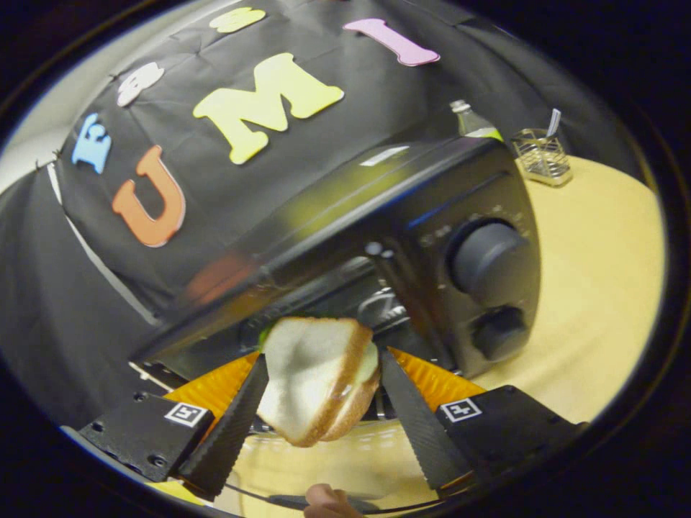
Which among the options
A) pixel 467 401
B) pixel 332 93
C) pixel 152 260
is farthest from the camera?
pixel 152 260

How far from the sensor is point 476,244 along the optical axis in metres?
0.081

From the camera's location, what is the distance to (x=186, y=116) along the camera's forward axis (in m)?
0.439

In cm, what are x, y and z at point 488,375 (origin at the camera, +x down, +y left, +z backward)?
(11.8, -13.4, -15.9)

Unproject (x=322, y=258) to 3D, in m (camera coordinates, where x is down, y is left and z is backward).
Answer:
(0.000, 0.008, -0.087)

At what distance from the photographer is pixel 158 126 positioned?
433mm

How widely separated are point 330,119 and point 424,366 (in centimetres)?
56.8

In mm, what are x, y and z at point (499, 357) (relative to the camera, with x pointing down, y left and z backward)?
(68, -98, -110)

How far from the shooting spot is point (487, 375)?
160mm

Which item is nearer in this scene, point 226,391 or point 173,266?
point 226,391

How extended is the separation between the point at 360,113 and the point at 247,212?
39.4 centimetres

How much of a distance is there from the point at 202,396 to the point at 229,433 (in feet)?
0.088

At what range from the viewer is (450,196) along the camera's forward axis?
2.99 inches

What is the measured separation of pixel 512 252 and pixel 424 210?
0.039 metres

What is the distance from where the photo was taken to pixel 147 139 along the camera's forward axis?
0.442 metres

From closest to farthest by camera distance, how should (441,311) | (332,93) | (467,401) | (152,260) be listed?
(467,401)
(441,311)
(332,93)
(152,260)

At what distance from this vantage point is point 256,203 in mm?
531

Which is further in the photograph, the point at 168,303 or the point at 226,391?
the point at 168,303

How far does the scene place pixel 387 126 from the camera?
0.462m

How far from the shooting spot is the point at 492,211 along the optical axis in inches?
3.08

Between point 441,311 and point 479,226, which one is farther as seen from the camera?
point 441,311

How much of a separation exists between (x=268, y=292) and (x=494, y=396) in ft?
0.364

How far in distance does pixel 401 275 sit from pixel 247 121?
1.985 feet
